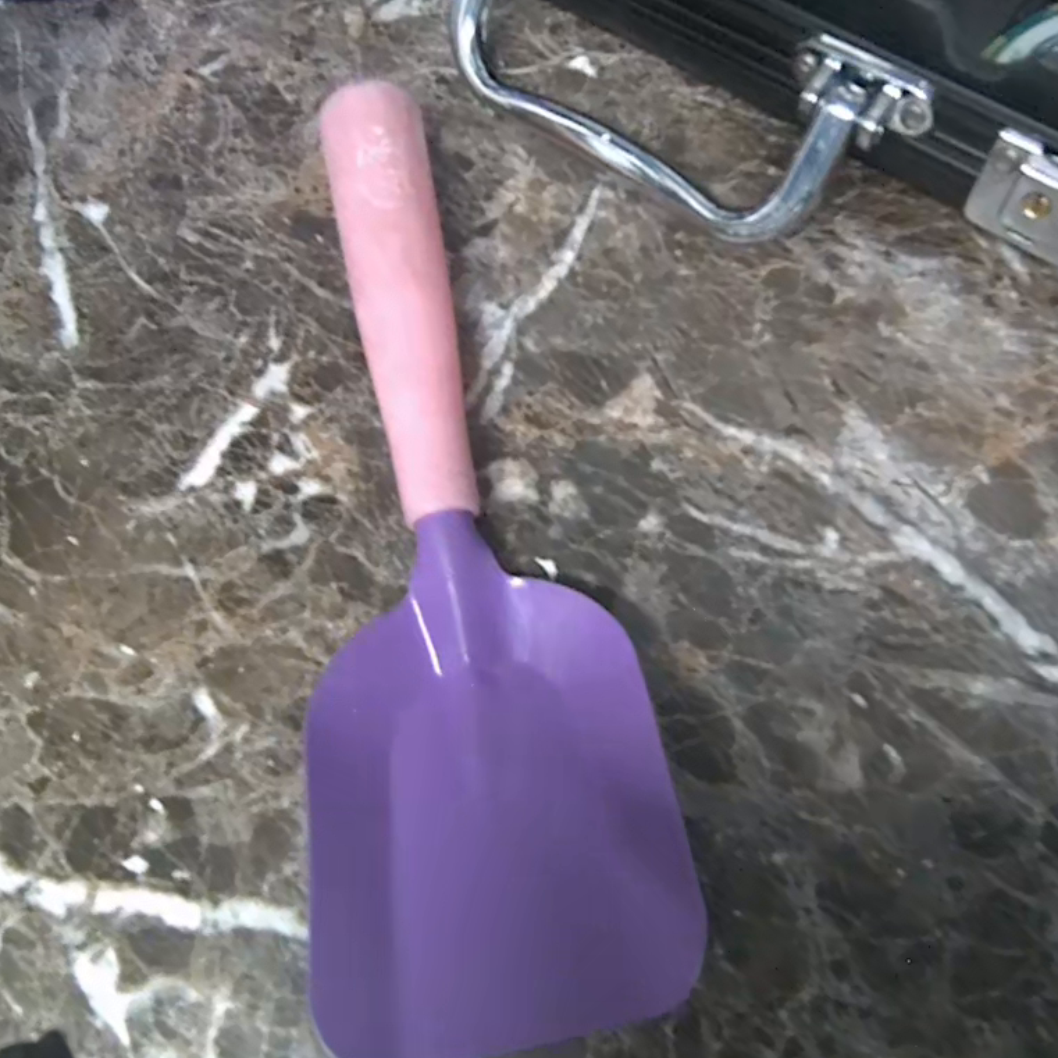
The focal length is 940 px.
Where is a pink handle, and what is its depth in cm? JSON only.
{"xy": [371, 120], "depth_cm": 21.9}
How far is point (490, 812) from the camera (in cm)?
19.0
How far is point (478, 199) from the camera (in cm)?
25.2
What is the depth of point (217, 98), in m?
0.27
